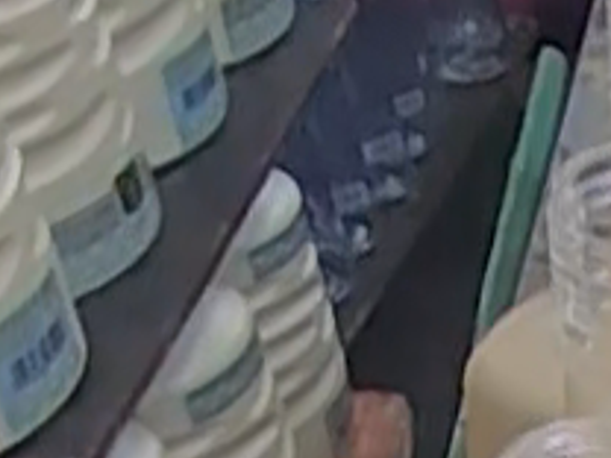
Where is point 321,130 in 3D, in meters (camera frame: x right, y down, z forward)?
(0.011, -0.064, 1.185)

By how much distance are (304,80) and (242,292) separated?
11.7cm

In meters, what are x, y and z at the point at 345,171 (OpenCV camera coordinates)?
(0.027, -0.039, 1.221)

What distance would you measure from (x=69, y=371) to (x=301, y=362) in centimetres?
32.8

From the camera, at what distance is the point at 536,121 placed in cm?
76.6

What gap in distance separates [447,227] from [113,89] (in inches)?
27.88

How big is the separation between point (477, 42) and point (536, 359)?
1.00 metres

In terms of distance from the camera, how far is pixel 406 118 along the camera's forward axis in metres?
1.32

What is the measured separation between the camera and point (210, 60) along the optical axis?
2.703 ft

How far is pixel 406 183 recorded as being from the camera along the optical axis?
1318mm

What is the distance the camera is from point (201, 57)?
81.9cm

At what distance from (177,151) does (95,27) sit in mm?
101

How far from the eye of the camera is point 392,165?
4.211ft

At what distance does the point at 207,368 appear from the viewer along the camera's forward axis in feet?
2.83

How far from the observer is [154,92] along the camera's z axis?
785 millimetres

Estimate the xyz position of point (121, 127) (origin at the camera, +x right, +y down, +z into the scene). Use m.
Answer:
(-0.072, -0.041, 0.732)

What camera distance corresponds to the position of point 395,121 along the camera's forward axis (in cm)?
129.9

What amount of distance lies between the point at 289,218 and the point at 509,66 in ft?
1.65
